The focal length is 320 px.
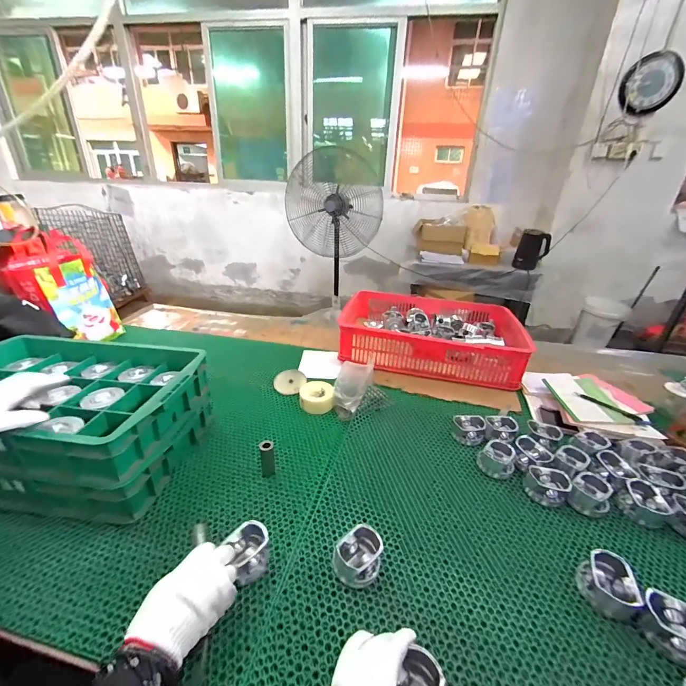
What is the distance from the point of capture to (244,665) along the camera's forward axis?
413 mm

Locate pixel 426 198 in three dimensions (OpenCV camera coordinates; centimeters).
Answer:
(65.1, -112.3, 250.6)

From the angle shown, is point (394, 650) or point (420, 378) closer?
point (394, 650)

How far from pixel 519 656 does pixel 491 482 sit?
29.7 centimetres

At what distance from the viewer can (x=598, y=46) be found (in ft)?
5.486

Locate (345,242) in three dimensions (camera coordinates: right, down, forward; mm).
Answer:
(16, -671, 2151)

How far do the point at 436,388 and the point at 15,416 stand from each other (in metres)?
0.948

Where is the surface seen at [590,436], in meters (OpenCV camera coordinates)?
(0.592, 0.224, 0.771)

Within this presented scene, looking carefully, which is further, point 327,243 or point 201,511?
point 327,243

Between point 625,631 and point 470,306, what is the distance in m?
1.019

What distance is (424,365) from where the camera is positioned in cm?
102.6

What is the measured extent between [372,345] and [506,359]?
398 millimetres

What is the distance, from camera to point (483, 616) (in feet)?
1.544

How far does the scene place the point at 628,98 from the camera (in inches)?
67.97

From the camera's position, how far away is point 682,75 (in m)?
1.639

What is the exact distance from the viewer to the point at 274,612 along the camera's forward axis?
18.16 inches

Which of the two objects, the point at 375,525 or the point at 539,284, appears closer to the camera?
the point at 375,525

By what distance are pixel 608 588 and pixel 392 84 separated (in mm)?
2863

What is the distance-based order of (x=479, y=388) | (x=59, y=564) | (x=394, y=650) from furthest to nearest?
(x=479, y=388)
(x=59, y=564)
(x=394, y=650)

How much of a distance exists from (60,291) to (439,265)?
202.4 cm

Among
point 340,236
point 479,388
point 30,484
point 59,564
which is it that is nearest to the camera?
point 59,564

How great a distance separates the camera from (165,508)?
1.978 ft

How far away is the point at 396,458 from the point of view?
2.426 feet
